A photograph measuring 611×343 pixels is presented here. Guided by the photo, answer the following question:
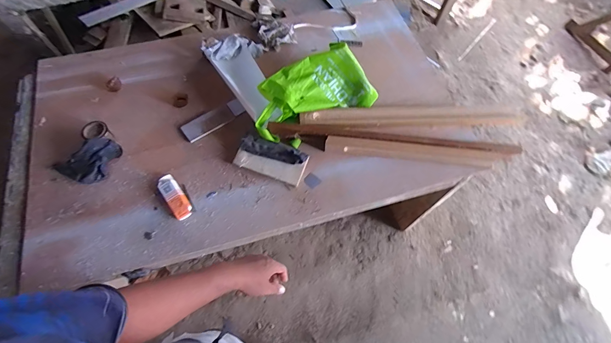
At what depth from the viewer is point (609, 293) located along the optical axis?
1469 mm

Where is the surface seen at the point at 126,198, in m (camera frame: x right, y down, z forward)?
(-0.512, 0.078, 0.912)

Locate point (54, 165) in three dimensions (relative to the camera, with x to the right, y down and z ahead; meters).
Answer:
(-0.740, -0.019, 0.939)

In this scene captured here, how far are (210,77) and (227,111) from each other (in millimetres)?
159

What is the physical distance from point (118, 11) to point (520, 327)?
244.3cm

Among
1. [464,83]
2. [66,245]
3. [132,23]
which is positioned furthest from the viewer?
[464,83]

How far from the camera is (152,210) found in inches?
35.31

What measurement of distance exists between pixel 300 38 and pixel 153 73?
0.539 meters

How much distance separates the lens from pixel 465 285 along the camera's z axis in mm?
1480

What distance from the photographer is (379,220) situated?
5.269ft

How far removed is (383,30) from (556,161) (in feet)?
4.185

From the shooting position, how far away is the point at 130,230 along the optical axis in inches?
34.21

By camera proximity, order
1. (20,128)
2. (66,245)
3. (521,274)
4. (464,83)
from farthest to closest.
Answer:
1. (464,83)
2. (521,274)
3. (20,128)
4. (66,245)

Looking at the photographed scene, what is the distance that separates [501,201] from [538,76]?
3.086ft

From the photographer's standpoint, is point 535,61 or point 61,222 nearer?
point 61,222

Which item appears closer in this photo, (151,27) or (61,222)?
(61,222)

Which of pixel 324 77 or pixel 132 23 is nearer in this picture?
pixel 324 77

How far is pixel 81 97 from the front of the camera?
3.369ft

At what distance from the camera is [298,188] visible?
954 mm

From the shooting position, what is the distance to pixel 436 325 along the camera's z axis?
1.395 m

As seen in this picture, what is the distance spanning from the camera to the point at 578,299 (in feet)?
4.595

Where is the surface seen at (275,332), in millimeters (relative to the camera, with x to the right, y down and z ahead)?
(-131, 697, 1376)

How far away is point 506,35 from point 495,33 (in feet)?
0.241
